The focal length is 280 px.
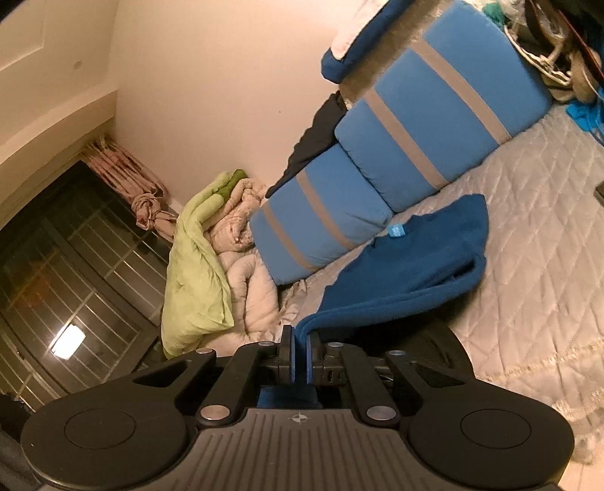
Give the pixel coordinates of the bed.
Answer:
(547,265)

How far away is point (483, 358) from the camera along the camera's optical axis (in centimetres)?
27.8

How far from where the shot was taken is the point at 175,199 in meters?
1.897

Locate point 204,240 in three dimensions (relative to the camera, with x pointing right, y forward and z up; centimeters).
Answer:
(-39.5, 111.3, 9.3)

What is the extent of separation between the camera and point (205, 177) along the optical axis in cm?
161.8

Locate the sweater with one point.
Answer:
(416,265)

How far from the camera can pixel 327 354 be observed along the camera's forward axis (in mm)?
98

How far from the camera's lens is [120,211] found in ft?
6.498

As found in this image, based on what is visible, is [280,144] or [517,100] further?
[280,144]

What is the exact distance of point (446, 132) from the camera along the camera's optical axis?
0.568 m

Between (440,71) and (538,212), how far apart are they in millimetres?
411

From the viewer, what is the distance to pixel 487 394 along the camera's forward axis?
0.056 metres

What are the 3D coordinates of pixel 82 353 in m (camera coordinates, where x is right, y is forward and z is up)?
(-1.497, 1.433, -0.618)

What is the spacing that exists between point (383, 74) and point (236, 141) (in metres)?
0.915

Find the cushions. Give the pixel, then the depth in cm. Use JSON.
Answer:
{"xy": [397, 158], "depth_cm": 69.8}

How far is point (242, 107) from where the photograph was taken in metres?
1.179

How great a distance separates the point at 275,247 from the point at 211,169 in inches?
30.45

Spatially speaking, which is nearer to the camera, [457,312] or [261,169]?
[457,312]

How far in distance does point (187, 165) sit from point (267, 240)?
91.3 cm

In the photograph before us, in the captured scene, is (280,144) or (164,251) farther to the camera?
(164,251)
